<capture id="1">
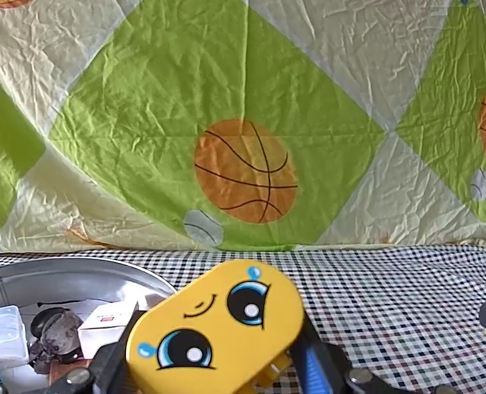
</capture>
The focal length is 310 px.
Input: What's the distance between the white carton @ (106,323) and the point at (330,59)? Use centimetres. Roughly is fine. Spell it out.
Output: Forty-five centimetres
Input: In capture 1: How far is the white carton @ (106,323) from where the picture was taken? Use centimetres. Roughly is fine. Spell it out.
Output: Twenty centimetres
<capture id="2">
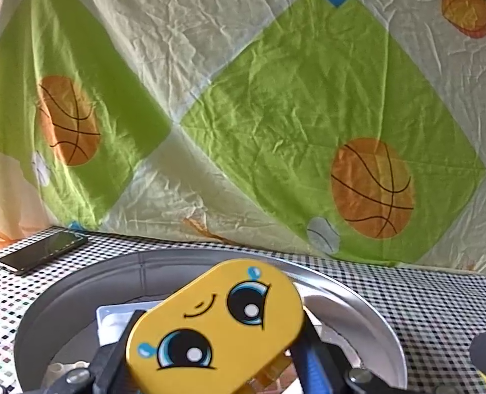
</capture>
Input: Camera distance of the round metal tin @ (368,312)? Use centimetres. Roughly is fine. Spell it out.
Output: Twenty-two centimetres
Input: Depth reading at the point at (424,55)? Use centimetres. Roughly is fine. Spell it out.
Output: Forty centimetres
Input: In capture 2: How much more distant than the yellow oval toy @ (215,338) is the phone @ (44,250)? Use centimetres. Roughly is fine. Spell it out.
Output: Thirty-one centimetres
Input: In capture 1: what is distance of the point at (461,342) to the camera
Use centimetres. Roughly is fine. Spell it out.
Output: Twenty-four centimetres
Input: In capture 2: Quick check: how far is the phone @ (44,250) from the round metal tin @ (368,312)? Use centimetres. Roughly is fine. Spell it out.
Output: Forty-four centimetres
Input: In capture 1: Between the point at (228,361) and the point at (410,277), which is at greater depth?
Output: The point at (410,277)
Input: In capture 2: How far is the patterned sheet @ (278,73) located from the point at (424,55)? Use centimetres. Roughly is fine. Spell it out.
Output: Twenty-five centimetres
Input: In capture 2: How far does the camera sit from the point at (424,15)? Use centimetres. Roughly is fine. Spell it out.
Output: Thirty-eight centimetres
